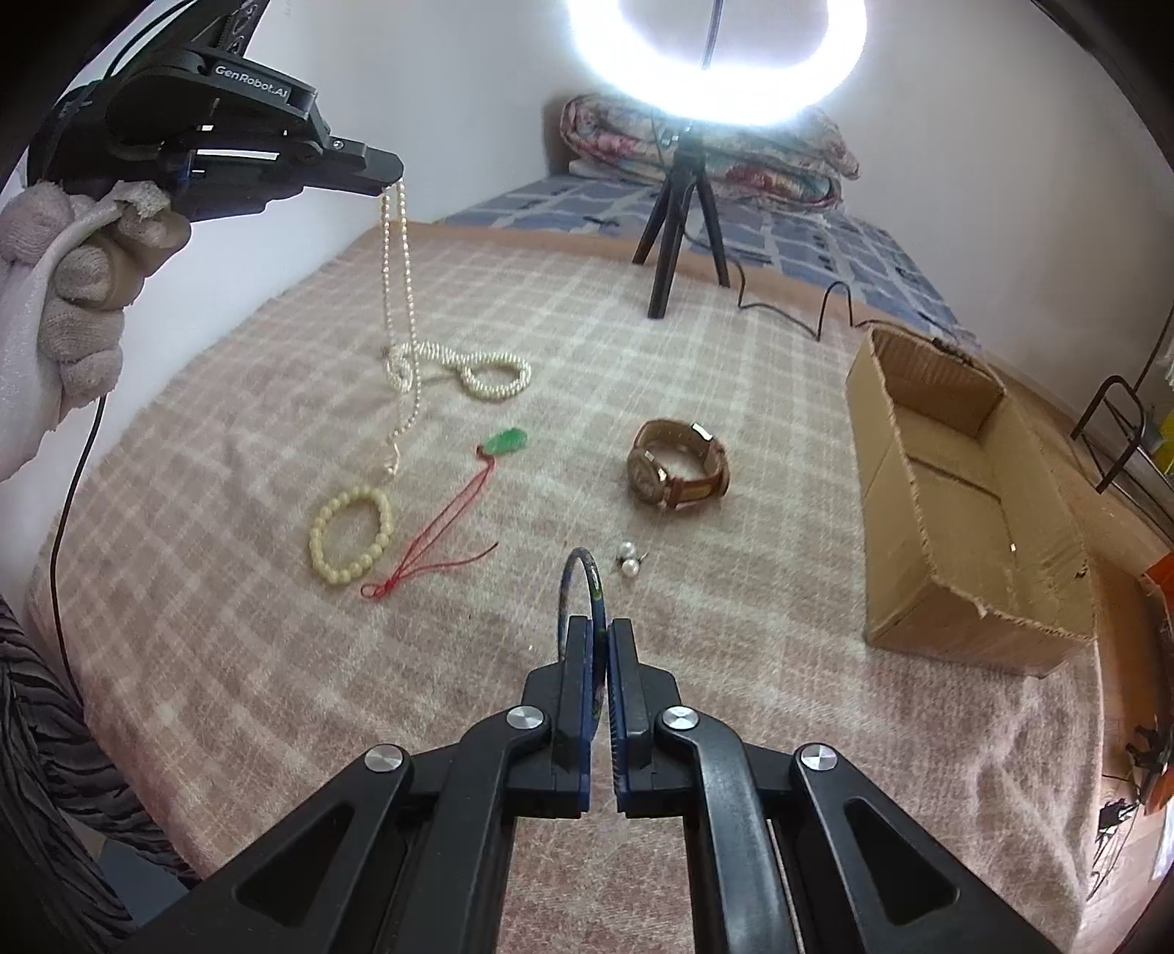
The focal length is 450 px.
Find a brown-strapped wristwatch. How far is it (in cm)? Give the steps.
Location: (654, 485)
Edges: (627, 464), (728, 464)
Apparent span = 728 − 627 = 101 px
Real span ≈ 5.8 cm
Distance from the camera = focal length × real span / apparent span = 450 × 5.8 / 101 = 25.8 cm
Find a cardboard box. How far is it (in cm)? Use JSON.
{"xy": [976, 558], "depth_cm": 22.8}
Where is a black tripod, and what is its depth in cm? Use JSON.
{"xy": [687, 173], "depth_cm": 33.9}
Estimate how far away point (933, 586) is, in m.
0.153
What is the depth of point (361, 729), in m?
0.169
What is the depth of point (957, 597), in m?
0.148
